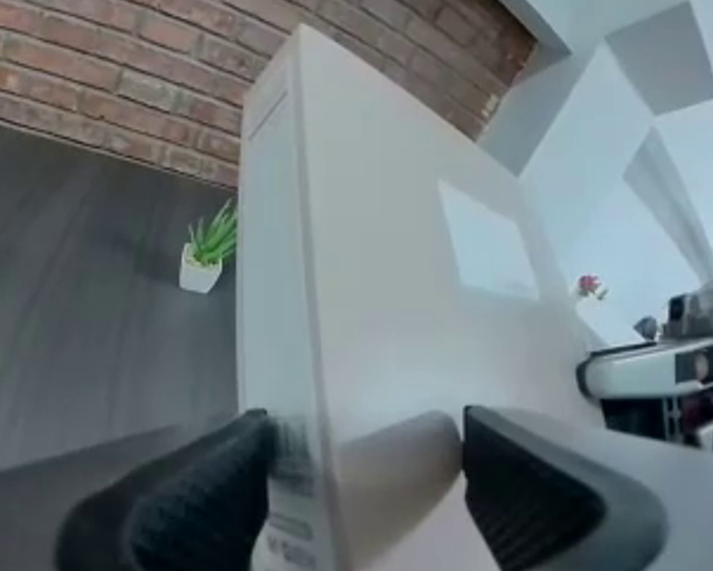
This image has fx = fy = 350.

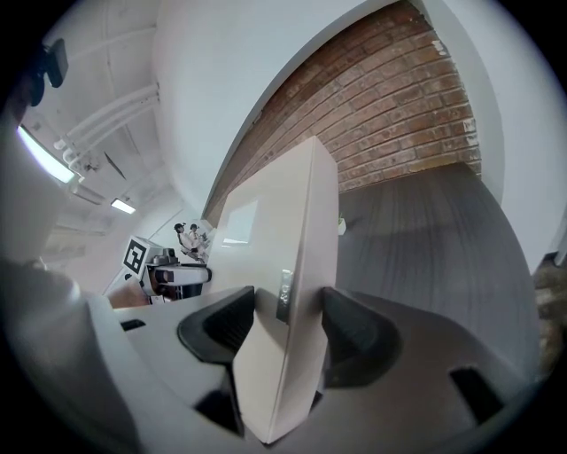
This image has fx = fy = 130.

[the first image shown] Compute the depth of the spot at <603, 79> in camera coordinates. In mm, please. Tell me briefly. About 653 mm.
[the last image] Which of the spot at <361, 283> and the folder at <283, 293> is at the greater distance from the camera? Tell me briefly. Probably the spot at <361, 283>.
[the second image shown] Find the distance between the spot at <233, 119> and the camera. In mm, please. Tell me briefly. Approximately 653 mm.
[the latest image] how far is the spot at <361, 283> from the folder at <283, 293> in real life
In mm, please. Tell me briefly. They're about 298 mm apart.
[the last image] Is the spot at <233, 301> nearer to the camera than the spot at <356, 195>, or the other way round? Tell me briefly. It looks like the spot at <233, 301> is nearer.
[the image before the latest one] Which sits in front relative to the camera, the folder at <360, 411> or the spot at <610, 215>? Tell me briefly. Pretty sure it's the folder at <360, 411>.
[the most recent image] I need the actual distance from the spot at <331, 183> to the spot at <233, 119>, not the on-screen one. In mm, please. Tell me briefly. They're about 869 mm apart.
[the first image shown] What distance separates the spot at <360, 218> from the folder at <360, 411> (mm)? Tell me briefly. ~53 mm
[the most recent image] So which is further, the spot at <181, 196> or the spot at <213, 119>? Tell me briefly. The spot at <181, 196>.
